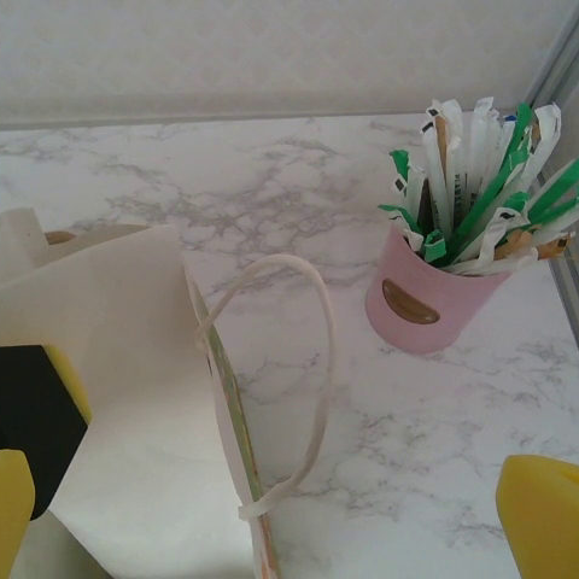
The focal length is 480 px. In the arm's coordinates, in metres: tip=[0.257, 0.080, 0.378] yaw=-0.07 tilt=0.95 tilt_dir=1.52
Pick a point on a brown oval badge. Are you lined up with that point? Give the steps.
Brown oval badge: pixel (408, 306)
Spot straight below the gripper: (280, 544)
Gap right in the picture ≈ 0.116 m
Gap up in the picture ≈ 0.182 m
Picture right, in the arm's axes = (cos(yaw), sin(yaw)) = (cos(-0.07), sin(-0.07)) = (0.998, -0.070)
Picture up, in the arm's axes = (-sin(yaw), cos(yaw)) = (0.070, 0.998)
Move = gap right × picture right + gap up × picture up = 0.116 × (0.998, -0.070) + 0.182 × (0.070, 0.998) = (0.129, 0.174) m
New position = tip + move = (0.257, 0.080) + (0.129, 0.174) = (0.386, 0.254) m
Length of the move = √(0.129² + 0.174²) = 0.217 m
Lined up (within 0.02 m)? 0.217 ≥ 0.02, so no
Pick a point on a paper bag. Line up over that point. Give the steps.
Paper bag: pixel (145, 497)
Spot straight below the gripper: (280, 544)
Gap right in the picture ≈ -0.065 m
Gap up in the picture ≈ 0.013 m
Picture right, in the arm's axes = (cos(yaw), sin(yaw)) = (cos(-0.07), sin(-0.07)) = (0.998, -0.070)
Picture up, in the arm's axes = (-sin(yaw), cos(yaw)) = (0.070, 0.998)
Move = gap right × picture right + gap up × picture up = -0.065 × (0.998, -0.070) + 0.013 × (0.070, 0.998) = (-0.064, 0.018) m
New position = tip + move = (0.257, 0.080) + (-0.064, 0.018) = (0.193, 0.098) m
Length of the move = √((-0.064)² + 0.018²) = 0.066 m
Lined up before moving (within 0.02 m)? 0.066 ≥ 0.02, so no
